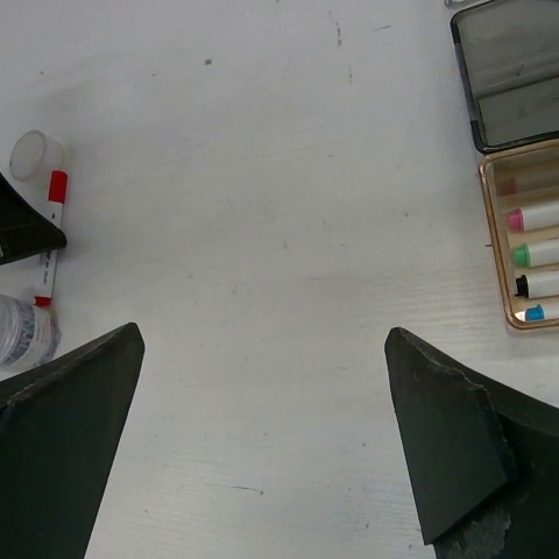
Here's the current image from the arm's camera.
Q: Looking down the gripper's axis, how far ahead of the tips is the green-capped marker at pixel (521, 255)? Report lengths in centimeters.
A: 8.4
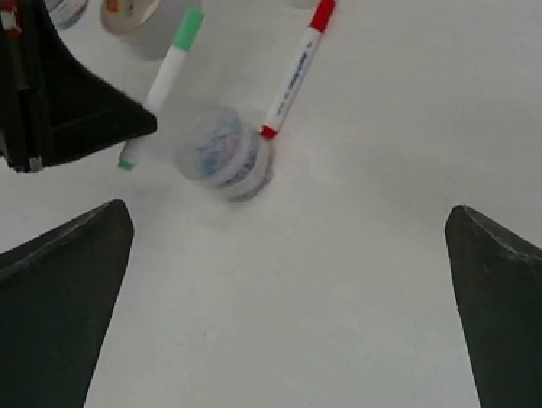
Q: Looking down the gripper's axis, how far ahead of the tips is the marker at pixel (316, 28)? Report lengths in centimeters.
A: 28.1
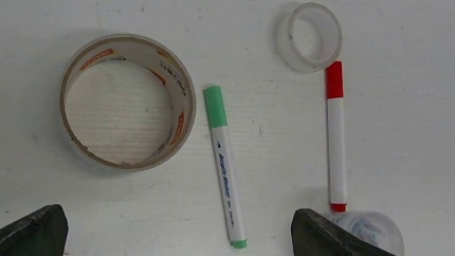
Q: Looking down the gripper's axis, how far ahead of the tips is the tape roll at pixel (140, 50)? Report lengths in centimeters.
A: 14.9
